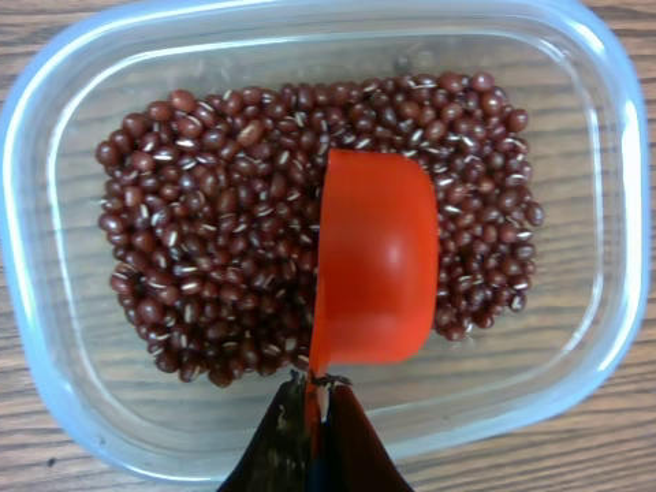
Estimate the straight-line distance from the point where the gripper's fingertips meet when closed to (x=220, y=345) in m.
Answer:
0.057

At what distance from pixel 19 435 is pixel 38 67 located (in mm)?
137

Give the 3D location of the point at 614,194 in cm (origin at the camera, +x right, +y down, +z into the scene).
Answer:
(12.6, -2.3, 19.4)

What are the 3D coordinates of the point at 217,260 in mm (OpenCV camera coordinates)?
(-33, 4, 135)

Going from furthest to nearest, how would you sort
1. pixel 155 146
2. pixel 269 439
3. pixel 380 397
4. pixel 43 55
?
pixel 380 397
pixel 43 55
pixel 155 146
pixel 269 439

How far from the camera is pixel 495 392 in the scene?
0.199 m

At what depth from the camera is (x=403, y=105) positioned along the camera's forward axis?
14.1cm

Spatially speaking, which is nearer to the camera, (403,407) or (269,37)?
(269,37)

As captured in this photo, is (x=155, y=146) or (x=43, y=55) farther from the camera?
(x=43, y=55)

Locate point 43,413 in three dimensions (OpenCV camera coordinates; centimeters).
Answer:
(-11.1, 6.5, 17.1)

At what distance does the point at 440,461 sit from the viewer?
0.654 feet

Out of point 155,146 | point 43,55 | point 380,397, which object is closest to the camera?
point 155,146

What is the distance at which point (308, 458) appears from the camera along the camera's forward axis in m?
0.066

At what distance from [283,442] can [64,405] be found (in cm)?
6.2

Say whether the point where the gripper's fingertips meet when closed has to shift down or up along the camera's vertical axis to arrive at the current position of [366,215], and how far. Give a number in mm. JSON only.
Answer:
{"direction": "up", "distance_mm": 43}

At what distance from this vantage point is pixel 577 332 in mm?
202

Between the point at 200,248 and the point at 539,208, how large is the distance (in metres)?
0.110

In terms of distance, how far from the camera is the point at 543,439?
0.677ft

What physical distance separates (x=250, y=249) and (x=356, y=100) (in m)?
0.059

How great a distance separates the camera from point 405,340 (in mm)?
122

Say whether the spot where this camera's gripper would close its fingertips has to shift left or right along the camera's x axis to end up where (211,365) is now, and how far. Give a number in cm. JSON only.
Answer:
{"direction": "left", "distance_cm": 3.7}

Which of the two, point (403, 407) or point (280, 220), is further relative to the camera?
point (403, 407)

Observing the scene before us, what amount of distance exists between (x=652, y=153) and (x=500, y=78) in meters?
0.081

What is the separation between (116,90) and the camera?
0.161 m

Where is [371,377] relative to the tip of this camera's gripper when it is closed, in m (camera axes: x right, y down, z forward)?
(0.019, 0.022, 0.095)

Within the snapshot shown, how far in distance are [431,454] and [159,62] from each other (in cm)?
19.7

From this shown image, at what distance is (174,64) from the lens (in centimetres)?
16.3
